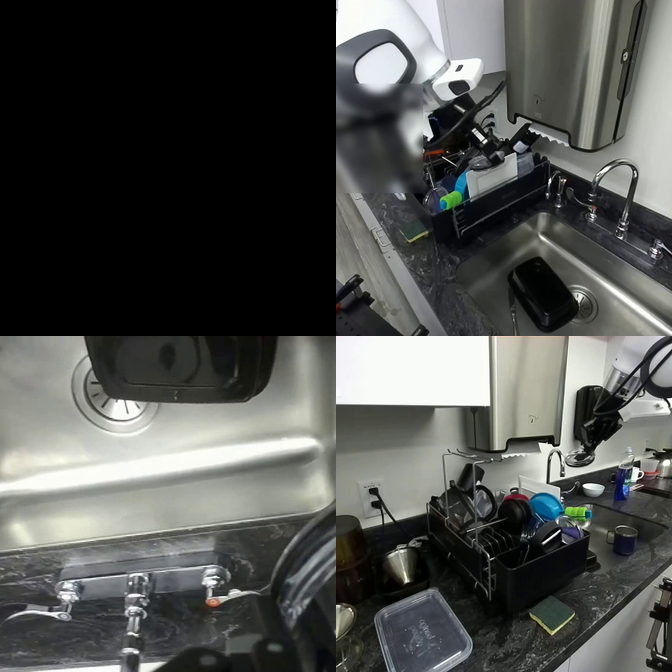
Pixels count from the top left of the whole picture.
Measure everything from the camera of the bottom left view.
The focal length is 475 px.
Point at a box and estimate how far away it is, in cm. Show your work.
Location: (181, 367)
Opposite edges: (93, 370), (272, 370)
Size in pixels = 272 - 93 = 179 px
Physical size: about 21.7 cm
Distance = focal length * physical size / size in pixels = 475 * 21.7 / 179 = 57.6 cm
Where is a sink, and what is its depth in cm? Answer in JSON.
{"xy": [152, 472], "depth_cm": 71.6}
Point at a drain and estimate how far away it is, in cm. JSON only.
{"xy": [112, 405], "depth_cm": 63.9}
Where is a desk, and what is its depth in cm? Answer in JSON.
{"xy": [28, 646], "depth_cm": 81.0}
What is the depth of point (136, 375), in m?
0.573
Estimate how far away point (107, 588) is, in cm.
69.6
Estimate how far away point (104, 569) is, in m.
0.691
